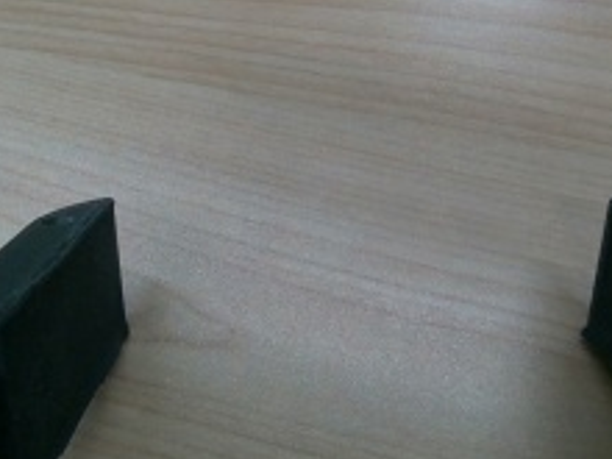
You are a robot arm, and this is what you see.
the spot at pixel (332, 68) ↔ the spot at pixel (196, 129) distance (cm): 3.2
the spot at pixel (607, 440) ↔ the spot at pixel (73, 449) distance (cm): 8.3
the spot at pixel (585, 449) vs the spot at pixel (84, 193) nearer camera: spot at pixel (585, 449)
depth of the spot at pixel (332, 68) (cm): 12.7
the spot at pixel (73, 449) camera distance (cm): 9.5
